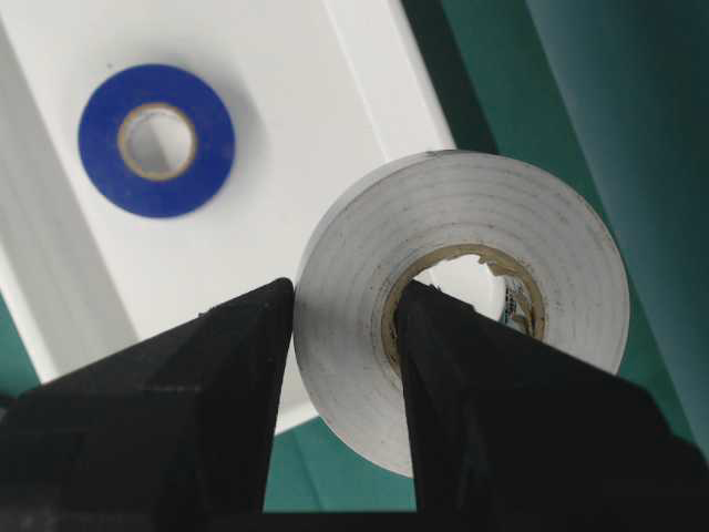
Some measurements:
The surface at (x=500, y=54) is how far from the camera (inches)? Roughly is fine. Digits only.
15
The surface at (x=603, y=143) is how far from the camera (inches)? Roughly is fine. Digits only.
16
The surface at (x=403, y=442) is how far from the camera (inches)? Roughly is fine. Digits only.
6
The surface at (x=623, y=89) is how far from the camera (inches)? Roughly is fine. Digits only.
16
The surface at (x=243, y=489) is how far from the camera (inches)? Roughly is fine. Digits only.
5
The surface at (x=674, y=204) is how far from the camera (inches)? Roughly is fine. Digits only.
16
